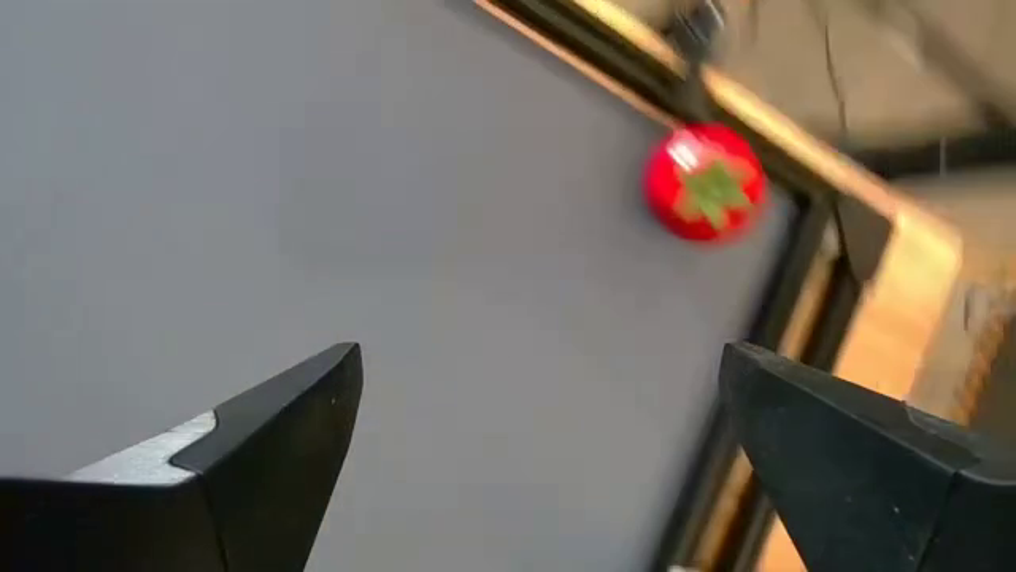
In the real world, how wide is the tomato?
3.0 in
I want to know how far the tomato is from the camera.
12.1 in
